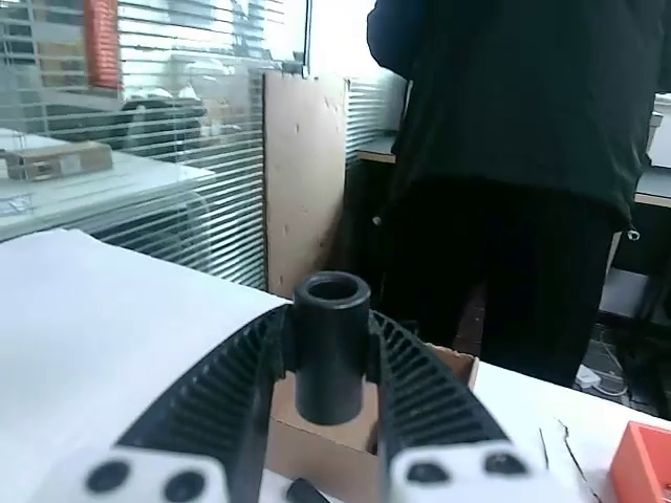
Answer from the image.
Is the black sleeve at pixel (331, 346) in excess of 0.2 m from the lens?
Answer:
No
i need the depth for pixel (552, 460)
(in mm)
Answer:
About 382 mm
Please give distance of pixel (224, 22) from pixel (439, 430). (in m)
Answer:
About 1.10 m
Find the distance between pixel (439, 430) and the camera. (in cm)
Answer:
About 9 cm
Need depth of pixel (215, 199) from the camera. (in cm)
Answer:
About 109 cm
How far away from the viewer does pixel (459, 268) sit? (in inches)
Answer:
About 35 in
